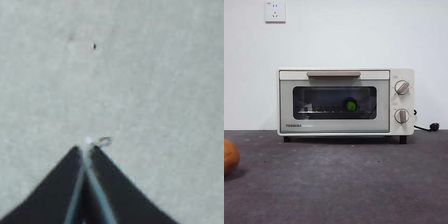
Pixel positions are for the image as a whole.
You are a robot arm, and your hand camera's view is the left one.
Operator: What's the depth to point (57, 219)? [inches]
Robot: 3.5
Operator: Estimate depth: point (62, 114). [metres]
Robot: 0.431
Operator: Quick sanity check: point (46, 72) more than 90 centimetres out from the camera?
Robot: no
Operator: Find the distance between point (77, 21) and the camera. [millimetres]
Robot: 433
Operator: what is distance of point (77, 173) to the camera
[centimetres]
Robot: 11.2
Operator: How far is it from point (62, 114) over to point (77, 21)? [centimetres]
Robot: 8.9
